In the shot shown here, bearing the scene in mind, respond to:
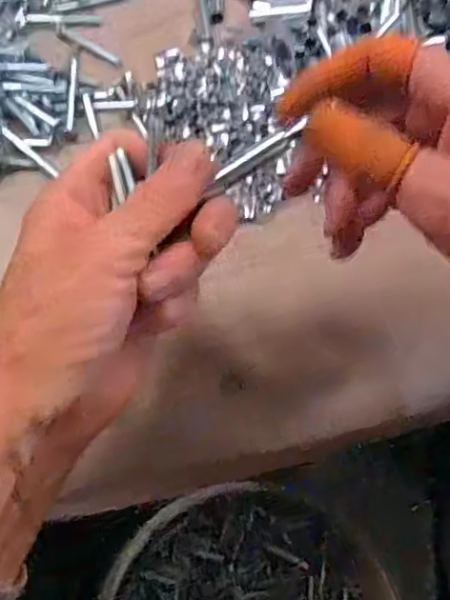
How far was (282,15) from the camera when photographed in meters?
0.408

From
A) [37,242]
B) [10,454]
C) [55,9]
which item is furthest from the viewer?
[55,9]

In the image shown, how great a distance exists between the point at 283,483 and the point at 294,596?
0.095 metres

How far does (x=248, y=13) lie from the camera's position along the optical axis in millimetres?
420

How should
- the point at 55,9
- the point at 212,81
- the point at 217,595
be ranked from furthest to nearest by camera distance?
the point at 217,595 → the point at 55,9 → the point at 212,81

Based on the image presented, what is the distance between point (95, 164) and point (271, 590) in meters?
0.457

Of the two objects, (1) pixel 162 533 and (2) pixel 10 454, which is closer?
(2) pixel 10 454

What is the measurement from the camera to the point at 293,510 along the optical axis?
580 mm

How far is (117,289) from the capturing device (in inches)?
8.39

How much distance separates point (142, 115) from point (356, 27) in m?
0.153

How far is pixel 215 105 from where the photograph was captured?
0.358 m

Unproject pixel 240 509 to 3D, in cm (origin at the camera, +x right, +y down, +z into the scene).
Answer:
(1.5, 19.5, 57.9)

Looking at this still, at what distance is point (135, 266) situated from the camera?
21.8 cm

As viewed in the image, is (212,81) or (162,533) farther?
(162,533)

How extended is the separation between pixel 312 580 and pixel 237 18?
48.2 centimetres

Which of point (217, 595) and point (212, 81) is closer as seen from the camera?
point (212, 81)

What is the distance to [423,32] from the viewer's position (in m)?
0.396

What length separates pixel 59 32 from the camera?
1.332 feet

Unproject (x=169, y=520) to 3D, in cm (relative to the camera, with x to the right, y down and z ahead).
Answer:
(-5.2, 20.5, 58.0)

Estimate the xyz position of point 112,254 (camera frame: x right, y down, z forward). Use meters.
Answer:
(-0.039, -0.016, 0.210)

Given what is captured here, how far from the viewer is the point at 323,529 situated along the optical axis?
577mm

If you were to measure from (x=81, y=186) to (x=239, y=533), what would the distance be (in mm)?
431
